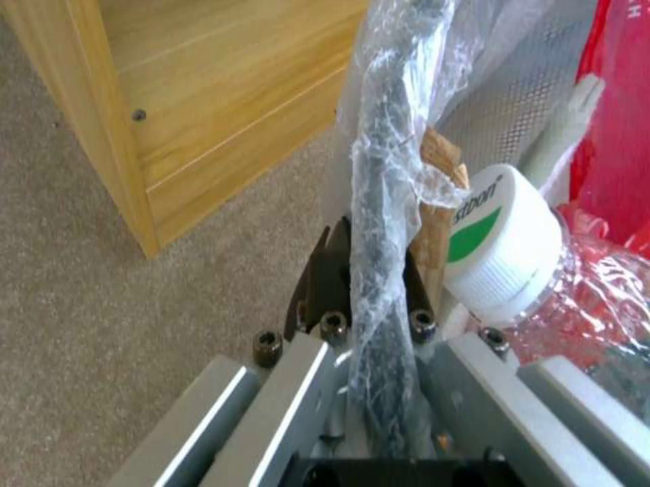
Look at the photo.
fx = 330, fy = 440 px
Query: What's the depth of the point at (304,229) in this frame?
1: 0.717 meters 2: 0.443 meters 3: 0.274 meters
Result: 2
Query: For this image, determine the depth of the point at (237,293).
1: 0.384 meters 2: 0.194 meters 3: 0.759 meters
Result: 1
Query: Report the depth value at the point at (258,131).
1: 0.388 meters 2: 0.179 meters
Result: 1
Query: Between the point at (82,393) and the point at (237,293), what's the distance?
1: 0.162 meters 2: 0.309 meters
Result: 1
